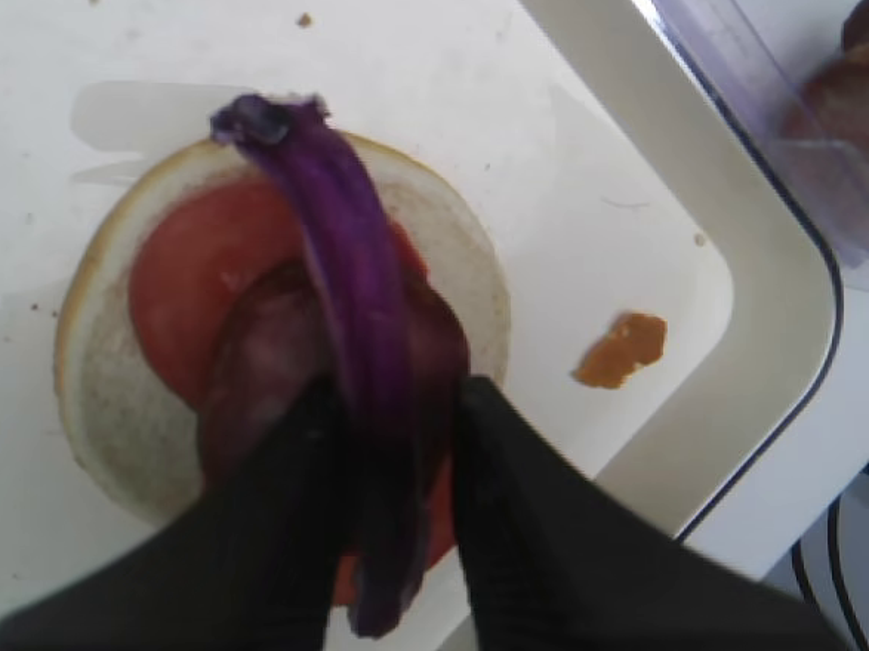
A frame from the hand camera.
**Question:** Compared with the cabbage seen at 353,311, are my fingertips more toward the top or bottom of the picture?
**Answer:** bottom

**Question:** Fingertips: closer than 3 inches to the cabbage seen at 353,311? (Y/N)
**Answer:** Y

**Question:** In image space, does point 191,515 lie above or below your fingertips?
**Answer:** below

